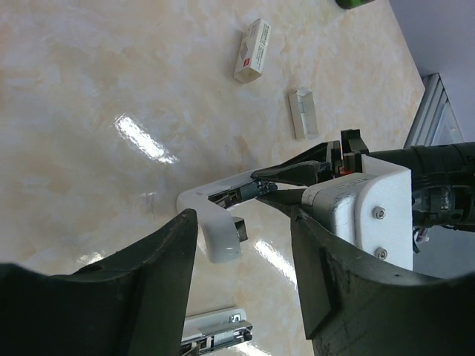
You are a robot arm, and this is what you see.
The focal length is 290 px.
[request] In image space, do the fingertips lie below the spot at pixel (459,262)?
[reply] no
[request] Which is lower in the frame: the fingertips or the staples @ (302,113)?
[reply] the fingertips
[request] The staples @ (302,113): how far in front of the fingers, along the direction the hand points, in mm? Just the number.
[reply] 207
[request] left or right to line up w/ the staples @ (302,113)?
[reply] right
